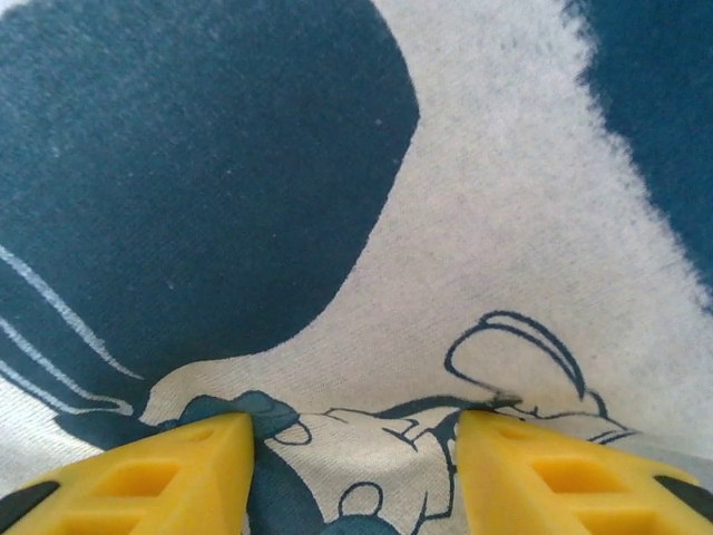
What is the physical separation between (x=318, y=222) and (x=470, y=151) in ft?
0.085

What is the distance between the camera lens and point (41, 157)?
64mm

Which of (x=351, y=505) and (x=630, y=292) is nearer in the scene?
(x=630, y=292)

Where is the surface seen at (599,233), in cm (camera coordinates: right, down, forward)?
(4.0, -0.6, 6.9)

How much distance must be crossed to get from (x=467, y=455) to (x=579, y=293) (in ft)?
0.123

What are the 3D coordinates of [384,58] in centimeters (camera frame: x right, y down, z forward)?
(0.5, -2.9, 6.1)

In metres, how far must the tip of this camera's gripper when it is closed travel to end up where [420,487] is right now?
0.019

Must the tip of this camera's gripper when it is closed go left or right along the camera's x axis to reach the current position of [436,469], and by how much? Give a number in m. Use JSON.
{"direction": "right", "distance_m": 0.018}

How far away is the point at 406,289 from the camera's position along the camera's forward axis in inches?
2.97

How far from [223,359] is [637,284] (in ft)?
0.242

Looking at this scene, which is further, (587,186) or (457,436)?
(457,436)

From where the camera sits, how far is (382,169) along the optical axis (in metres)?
0.068

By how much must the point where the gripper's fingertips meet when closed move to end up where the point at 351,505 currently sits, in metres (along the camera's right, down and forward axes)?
(0.000, 0.016, 0.002)

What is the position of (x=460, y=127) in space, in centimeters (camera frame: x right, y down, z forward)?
(1.6, -2.1, 6.5)

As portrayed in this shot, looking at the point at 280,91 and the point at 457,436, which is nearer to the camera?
the point at 280,91

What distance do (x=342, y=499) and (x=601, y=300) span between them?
0.218 feet

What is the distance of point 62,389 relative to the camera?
0.268 feet

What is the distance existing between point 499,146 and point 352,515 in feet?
0.266

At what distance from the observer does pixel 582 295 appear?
0.073 m

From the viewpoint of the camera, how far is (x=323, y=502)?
9.5 centimetres

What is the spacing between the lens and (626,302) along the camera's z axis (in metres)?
0.073

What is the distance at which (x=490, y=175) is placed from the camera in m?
0.067

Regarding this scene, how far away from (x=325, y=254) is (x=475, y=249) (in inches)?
0.97

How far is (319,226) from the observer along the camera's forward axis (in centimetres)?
7.1
